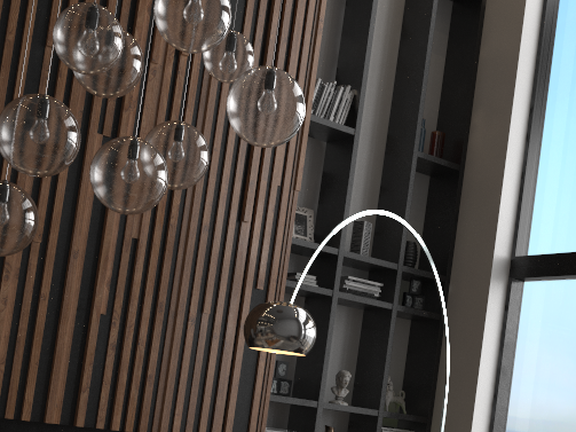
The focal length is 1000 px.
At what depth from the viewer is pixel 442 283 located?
7.19 m

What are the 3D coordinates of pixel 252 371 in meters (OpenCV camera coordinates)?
(-0.22, 0.95, 6.10)

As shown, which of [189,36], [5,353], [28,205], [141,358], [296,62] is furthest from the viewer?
[296,62]

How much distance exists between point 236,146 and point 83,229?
1.11 metres

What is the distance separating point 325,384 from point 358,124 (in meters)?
1.76

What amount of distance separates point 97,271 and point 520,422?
3.02 m

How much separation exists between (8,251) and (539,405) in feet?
14.3

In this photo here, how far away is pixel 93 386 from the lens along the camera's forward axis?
5555 mm

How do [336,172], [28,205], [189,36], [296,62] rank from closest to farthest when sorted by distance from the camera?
1. [189,36]
2. [28,205]
3. [296,62]
4. [336,172]

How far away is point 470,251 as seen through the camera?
7.09m

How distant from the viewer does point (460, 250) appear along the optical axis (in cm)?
717

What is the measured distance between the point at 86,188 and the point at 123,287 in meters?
0.57

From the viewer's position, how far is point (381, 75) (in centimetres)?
744

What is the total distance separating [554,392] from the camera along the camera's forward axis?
6.45 metres

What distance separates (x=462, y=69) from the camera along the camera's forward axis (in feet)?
24.9

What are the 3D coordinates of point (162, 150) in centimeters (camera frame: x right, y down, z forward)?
(-43, -22, 351)

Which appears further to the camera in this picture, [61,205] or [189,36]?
[61,205]

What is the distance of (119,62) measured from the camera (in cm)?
342

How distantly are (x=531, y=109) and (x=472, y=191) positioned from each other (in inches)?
27.5

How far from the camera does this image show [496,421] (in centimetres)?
672

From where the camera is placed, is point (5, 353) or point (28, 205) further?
point (5, 353)

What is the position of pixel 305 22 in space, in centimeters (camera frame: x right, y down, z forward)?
(11, -120, 654)

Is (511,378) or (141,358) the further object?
(511,378)
